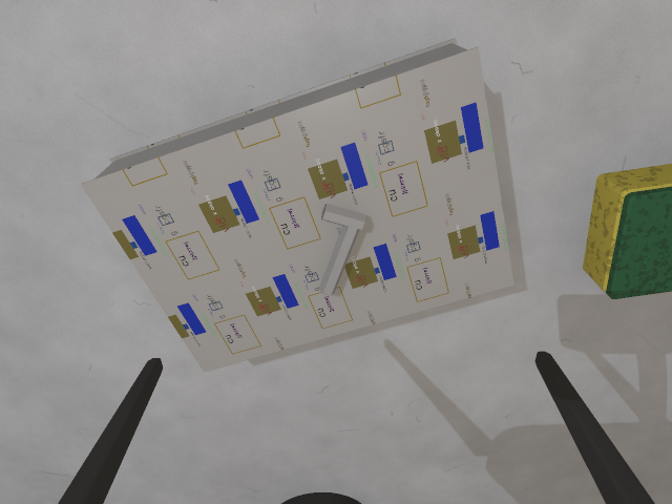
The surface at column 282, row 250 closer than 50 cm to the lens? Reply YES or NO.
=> YES
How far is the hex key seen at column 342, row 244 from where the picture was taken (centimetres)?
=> 21.6 cm
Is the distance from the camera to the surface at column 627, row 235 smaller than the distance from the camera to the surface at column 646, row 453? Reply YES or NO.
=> YES
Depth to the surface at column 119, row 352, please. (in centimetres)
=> 29.9 cm
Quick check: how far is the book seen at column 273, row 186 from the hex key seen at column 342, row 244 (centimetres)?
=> 4.2 cm
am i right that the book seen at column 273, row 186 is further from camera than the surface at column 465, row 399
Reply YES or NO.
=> NO
